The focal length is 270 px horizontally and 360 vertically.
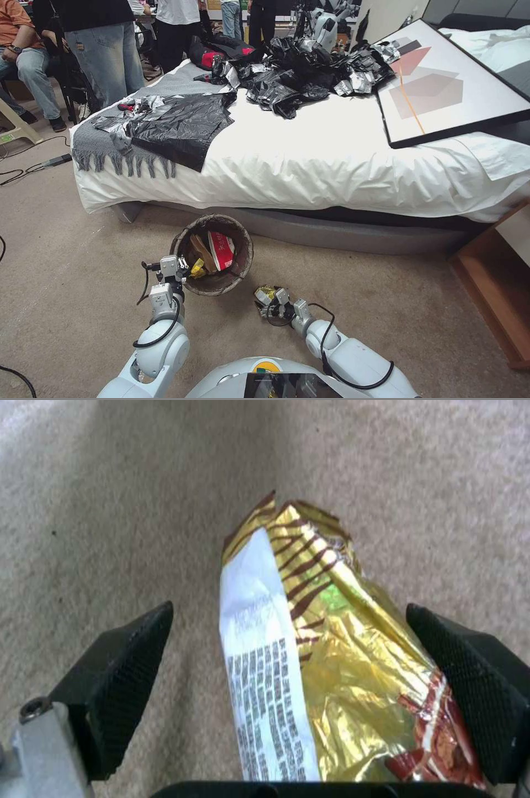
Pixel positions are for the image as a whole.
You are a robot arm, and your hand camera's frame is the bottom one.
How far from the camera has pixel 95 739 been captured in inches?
2.86

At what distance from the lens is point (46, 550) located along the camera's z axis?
18.7 centimetres

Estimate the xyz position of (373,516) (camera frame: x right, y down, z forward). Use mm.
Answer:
(61, -35, 157)

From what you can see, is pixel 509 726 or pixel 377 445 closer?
pixel 509 726

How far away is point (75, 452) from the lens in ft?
0.756

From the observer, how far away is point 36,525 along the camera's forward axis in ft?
0.653

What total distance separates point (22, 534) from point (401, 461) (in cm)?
26.7

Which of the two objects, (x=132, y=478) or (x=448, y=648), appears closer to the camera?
(x=448, y=648)

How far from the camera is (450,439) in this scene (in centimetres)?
17.2

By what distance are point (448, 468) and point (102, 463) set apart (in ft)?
0.818

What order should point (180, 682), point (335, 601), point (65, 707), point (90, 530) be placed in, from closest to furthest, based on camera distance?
point (65, 707) < point (335, 601) < point (180, 682) < point (90, 530)

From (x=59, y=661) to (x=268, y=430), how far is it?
17.5cm

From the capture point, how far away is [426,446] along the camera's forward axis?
0.173 m

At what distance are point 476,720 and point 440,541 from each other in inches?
3.35

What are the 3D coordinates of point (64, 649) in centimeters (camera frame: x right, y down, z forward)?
(-11.4, 2.2, 15.1)

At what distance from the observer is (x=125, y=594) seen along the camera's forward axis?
16.1 centimetres

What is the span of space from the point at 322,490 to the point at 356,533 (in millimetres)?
33

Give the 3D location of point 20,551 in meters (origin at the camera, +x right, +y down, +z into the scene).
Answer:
(-0.174, -0.025, 0.190)

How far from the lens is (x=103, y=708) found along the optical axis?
0.075 meters

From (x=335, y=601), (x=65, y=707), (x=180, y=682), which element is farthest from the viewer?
(x=180, y=682)

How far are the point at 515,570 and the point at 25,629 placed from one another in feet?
0.879

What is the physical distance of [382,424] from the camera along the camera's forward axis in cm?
18.6

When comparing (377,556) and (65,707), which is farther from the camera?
(377,556)
